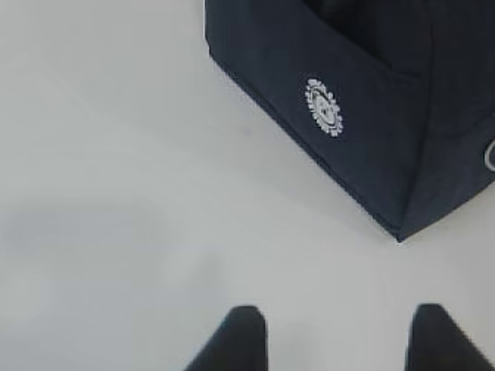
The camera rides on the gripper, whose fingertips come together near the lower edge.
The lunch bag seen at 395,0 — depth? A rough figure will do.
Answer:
Roughly 255 mm from the viewpoint.
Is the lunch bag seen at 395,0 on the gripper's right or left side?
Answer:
I'd say right.
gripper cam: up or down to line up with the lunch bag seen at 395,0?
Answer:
Go up to aim at the lunch bag seen at 395,0.
